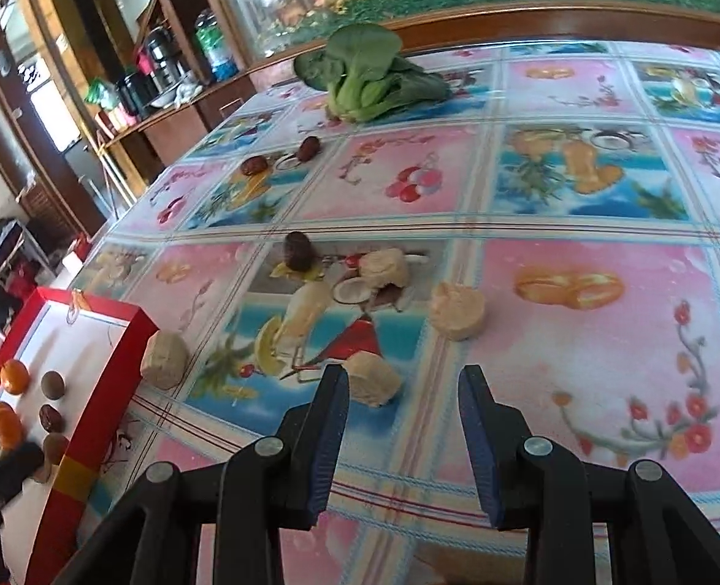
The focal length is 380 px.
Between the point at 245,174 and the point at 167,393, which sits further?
the point at 245,174

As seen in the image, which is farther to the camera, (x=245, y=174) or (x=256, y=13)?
(x=256, y=13)

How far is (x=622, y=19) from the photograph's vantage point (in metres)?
0.681

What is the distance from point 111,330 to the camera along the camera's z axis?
26.4 cm

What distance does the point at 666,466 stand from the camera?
0.092m

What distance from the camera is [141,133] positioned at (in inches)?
70.18

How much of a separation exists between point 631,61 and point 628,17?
81.3 cm

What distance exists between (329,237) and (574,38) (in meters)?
1.114

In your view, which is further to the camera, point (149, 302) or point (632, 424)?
point (149, 302)

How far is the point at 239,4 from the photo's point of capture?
110.2 cm

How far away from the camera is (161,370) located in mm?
195

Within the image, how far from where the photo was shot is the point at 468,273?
0.608ft

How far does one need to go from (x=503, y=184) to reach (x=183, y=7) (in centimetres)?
166.6

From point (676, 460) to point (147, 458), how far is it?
0.253m

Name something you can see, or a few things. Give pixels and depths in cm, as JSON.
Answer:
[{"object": "counter", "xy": [592, 414], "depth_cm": 11.8}, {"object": "pale chunk", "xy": [374, 382], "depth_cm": 14.5}]

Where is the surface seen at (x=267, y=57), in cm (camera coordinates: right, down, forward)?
(-38.8, -90.2, 123.6)

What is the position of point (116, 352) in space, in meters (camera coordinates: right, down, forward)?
(-0.156, 0.039, 0.202)

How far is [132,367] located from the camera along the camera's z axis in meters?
0.214
